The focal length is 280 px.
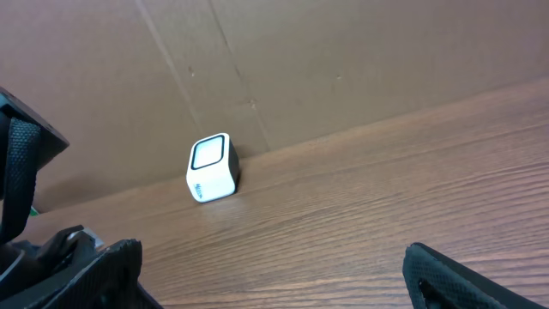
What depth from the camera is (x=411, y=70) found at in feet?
1.749

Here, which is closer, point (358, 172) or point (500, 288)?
point (500, 288)

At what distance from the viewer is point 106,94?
2.172 ft

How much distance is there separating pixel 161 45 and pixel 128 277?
59.4 centimetres

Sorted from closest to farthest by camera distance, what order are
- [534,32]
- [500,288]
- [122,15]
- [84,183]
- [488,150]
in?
[500,288], [488,150], [534,32], [122,15], [84,183]

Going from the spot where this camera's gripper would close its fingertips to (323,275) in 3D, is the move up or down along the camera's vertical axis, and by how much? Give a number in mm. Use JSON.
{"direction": "down", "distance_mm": 99}

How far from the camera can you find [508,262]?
24.8cm

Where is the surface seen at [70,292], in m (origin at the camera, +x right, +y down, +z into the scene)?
(-0.047, 0.033, 0.065)

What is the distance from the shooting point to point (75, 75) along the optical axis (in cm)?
65.0

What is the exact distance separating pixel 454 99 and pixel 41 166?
0.637m

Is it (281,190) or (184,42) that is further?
(184,42)

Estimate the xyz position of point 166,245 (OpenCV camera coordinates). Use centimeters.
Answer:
(-17.6, 15.5, 46.3)

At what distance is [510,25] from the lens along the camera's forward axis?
47.4cm

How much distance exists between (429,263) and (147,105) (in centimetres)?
68.7

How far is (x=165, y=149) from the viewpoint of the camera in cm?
70.9

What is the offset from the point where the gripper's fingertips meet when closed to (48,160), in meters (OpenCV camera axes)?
(-0.139, -0.031, 0.077)

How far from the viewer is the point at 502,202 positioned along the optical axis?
0.305 meters

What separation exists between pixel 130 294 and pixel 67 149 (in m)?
0.852

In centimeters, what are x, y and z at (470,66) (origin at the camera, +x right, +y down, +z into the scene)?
(37.0, -16.2, 51.3)

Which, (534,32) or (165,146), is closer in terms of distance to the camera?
(534,32)

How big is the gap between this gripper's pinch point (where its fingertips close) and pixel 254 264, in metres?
0.282

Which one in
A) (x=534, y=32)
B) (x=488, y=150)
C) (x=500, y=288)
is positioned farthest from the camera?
(x=534, y=32)

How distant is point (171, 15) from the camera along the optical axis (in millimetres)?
553

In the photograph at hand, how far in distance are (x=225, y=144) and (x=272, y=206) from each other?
0.177 m

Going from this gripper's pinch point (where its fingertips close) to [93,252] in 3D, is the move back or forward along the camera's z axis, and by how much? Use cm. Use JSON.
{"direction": "forward", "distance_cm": 10.3}

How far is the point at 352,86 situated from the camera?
1.851 ft

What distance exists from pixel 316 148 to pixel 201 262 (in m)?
0.319
